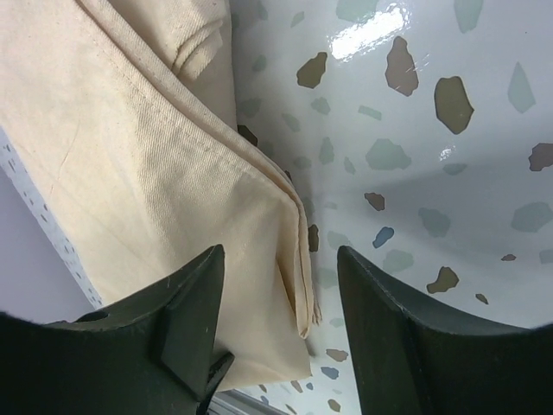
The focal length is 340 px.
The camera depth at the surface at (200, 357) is 4 inches.
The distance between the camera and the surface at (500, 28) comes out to 4 inches.
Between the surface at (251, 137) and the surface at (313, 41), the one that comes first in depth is the surface at (313, 41).
